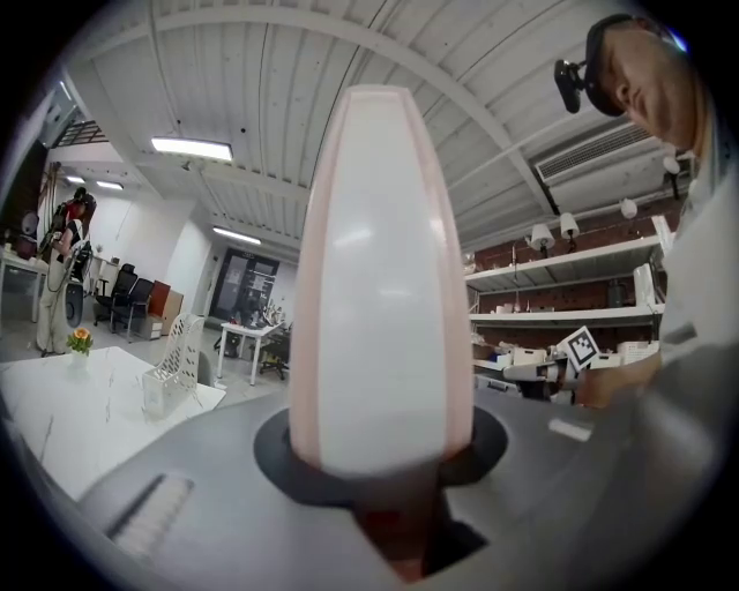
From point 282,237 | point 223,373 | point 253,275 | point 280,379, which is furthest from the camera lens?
point 253,275

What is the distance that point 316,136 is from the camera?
1418 millimetres

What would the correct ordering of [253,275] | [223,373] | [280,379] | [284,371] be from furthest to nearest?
[253,275], [284,371], [280,379], [223,373]

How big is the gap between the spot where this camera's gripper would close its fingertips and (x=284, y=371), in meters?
3.612

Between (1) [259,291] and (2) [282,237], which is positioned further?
(1) [259,291]

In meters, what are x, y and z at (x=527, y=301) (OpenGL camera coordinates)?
(1.754, -0.103, -1.600)

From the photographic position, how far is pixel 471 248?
2488 millimetres

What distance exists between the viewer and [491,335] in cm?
191.1

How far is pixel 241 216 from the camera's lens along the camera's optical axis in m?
3.219

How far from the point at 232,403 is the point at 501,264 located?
3706 mm

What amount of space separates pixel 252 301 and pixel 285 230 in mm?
1845

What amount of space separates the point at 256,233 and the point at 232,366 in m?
3.080

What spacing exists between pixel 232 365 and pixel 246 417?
2950 millimetres

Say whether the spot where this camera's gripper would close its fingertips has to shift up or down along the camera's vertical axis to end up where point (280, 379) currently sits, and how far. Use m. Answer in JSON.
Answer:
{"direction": "down", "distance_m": 1.394}

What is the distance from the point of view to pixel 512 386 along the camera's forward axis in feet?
3.564

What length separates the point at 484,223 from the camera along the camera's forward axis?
7.513 ft

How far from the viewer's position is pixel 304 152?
163.5cm

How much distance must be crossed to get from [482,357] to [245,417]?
5.904 feet

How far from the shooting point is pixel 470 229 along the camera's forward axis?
253.3 centimetres

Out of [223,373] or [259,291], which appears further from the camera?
[259,291]

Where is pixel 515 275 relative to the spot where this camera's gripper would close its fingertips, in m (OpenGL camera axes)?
(1.351, 0.221, -1.275)

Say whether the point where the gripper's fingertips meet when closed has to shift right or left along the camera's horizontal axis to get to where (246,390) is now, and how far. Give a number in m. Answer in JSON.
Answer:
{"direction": "left", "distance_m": 1.660}

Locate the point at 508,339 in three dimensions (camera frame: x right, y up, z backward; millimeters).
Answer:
(1592, -555, -1705)

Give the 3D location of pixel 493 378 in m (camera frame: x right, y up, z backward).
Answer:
(1.034, -0.734, -1.230)

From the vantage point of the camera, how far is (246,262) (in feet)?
15.450

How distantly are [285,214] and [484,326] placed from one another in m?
3.872

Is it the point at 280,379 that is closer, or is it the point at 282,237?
the point at 280,379
